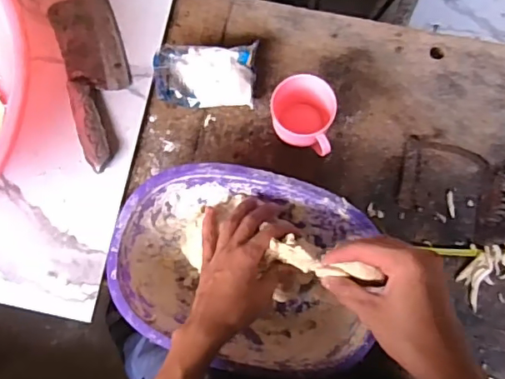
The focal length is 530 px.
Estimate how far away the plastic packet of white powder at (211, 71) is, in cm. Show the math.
Endpoints: (153, 77), (255, 74)
Actual size: about 12.9 cm
Size in pixels = sqrt((255 - 153)^2 + (77 - 74)^2) = 102 px
Distance from the camera = focal length * actual size / size in pixels = 530 * 12.9 / 102 = 67.0 cm
